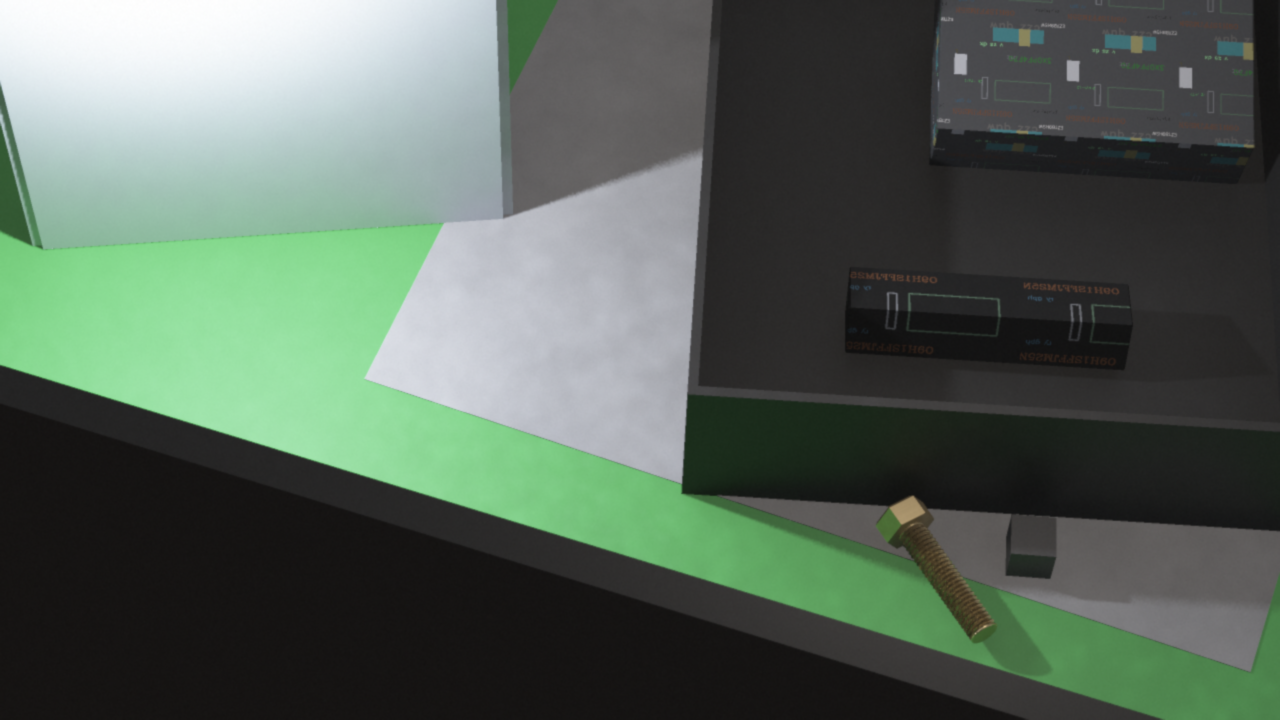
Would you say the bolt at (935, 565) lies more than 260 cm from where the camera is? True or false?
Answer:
false
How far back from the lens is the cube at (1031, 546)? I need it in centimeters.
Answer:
189 cm
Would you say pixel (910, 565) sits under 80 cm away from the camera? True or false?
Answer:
false
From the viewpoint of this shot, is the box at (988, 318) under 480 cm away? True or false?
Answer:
true
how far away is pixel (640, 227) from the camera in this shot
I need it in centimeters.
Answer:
205 cm
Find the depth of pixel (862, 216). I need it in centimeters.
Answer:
206 cm
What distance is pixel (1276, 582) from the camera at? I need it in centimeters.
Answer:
191 cm
